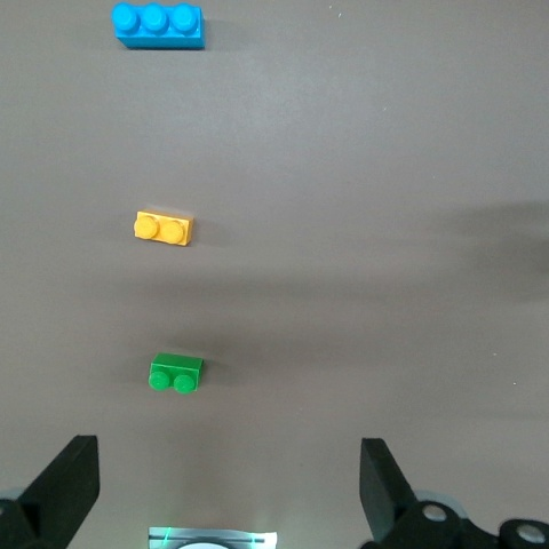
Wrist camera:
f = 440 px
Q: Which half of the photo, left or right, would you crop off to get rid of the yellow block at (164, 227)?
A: Left.
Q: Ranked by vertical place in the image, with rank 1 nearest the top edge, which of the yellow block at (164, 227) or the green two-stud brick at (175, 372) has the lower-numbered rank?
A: The yellow block.
